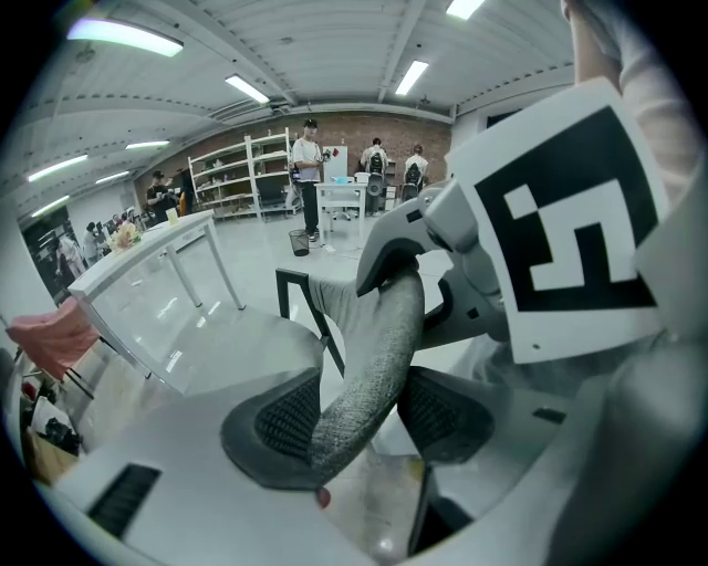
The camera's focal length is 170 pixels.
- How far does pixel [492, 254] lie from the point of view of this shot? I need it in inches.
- It's about 3.0in away.
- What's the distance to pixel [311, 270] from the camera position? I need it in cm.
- Close to 174.6cm.
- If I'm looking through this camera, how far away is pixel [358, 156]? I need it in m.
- About 3.616m from the camera.
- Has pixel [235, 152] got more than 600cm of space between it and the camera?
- No.
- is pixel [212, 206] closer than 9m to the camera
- Yes.
